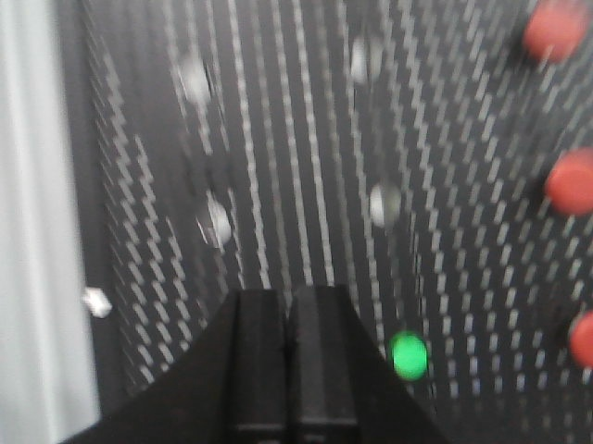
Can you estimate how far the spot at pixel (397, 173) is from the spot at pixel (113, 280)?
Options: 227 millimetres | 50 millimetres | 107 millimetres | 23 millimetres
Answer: 227 millimetres
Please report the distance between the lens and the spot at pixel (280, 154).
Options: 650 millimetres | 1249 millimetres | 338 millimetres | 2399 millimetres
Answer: 338 millimetres
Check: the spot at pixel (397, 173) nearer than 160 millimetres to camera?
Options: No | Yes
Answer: No
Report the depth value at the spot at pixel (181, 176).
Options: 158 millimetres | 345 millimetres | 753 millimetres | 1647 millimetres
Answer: 345 millimetres
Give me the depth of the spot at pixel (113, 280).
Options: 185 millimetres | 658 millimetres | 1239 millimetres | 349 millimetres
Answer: 349 millimetres
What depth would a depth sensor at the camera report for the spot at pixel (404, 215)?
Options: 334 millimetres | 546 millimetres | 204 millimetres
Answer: 334 millimetres
